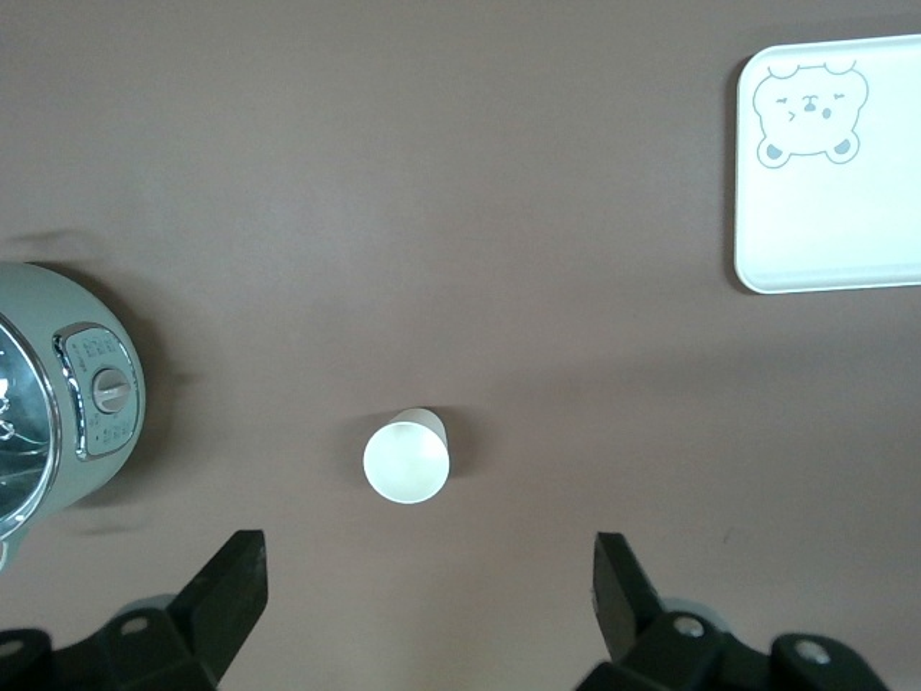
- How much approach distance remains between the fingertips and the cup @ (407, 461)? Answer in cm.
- 34.1 cm.
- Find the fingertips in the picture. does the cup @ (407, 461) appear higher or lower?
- Higher.
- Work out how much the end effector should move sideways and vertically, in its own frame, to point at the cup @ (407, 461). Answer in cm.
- Left by 4.3 cm, then down by 6.8 cm.
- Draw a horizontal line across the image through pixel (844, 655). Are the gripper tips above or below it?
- Above.
